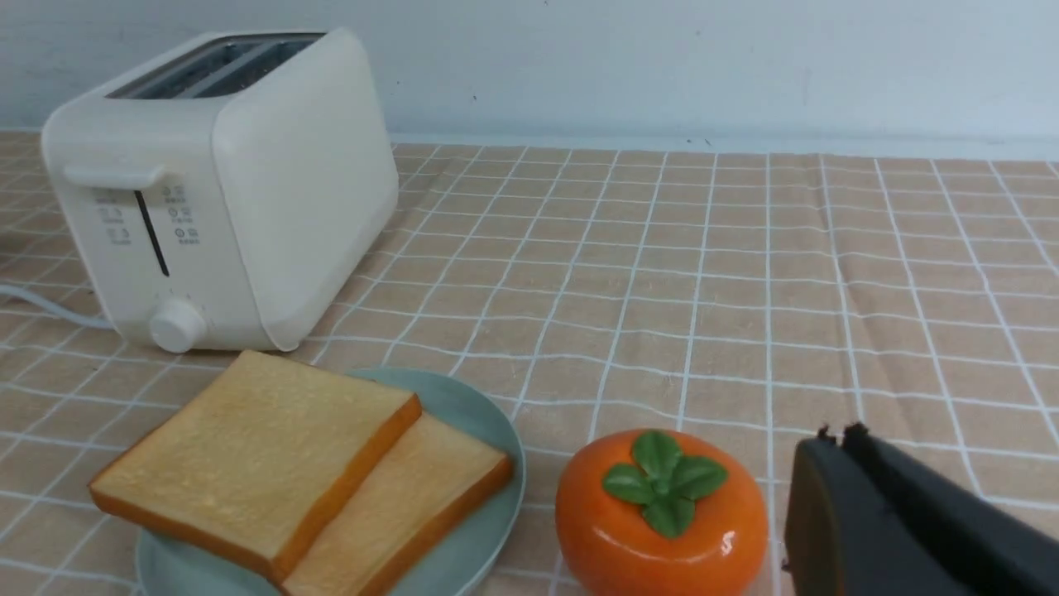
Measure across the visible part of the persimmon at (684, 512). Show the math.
Real size ≈ 8.6 cm
Edges: (555, 512), (765, 512)
Apparent size = 765 − 555 = 210 px
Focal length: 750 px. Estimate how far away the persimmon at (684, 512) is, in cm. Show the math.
Distance from the camera = focal length × real size ÷ apparent size = 750 × 8.6 ÷ 210 = 30.7 cm
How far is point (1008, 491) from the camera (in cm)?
36.3
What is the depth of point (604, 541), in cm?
29.8
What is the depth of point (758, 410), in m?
0.426
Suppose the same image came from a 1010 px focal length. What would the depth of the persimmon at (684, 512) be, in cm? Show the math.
Distance from the camera = focal length × real size ÷ apparent size = 1010 × 8.6 ÷ 210 = 41.4 cm
